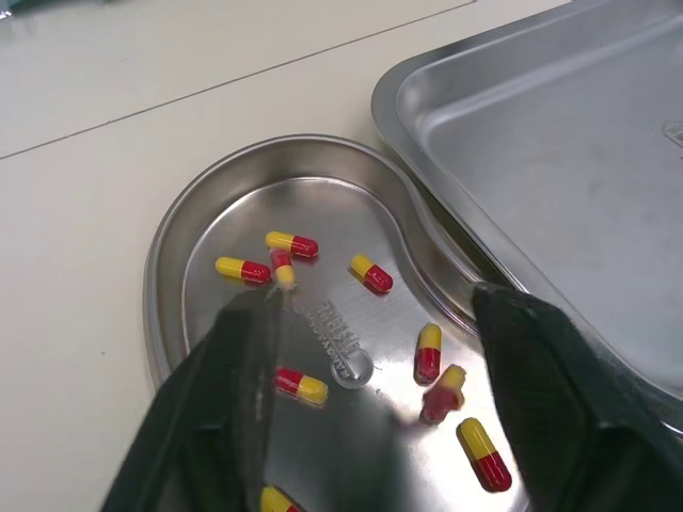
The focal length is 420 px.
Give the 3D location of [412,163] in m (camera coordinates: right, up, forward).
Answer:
(0.028, 0.039, 0.175)

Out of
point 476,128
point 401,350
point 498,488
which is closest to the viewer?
point 498,488

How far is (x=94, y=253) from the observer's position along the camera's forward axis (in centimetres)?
17.6

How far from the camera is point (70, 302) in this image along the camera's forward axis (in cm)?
16.1

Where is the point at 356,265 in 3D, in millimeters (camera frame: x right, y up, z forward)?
(5, -3, 167)

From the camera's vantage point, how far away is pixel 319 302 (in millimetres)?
161

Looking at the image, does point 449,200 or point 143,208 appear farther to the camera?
point 143,208

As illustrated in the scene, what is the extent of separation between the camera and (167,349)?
13.4 centimetres

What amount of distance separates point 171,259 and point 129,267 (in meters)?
0.034

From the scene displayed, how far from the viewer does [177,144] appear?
8.42 inches

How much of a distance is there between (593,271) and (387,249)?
8.7cm

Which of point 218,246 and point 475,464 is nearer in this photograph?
point 475,464

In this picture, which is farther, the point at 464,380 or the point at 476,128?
the point at 476,128

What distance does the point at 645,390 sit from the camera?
0.418 ft

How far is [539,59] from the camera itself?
0.805 feet

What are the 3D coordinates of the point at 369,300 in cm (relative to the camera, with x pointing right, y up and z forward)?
(1.0, -1.7, 16.1)

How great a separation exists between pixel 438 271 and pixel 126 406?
120mm

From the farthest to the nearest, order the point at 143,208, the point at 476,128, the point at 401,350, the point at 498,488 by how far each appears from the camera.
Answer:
the point at 476,128 → the point at 143,208 → the point at 401,350 → the point at 498,488

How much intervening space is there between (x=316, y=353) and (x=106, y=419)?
0.237 feet

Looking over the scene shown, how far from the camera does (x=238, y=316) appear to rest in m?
0.081

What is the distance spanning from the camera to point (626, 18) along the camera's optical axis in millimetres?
261

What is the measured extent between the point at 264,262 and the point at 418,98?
0.119 meters

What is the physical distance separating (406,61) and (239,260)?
13.5 centimetres
